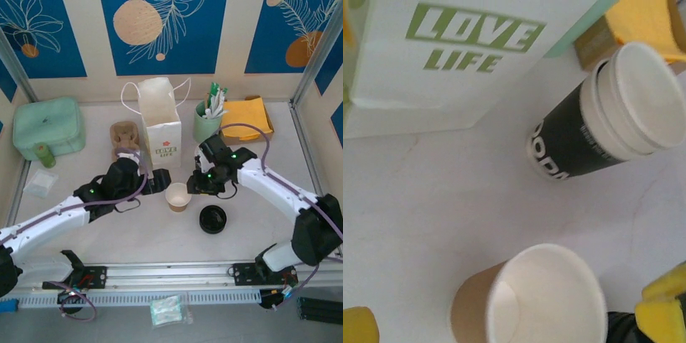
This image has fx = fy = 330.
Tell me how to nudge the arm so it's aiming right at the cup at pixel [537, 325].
left 0.1cm, down 13.2cm
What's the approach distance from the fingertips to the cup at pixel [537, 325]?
approx. 12.5cm
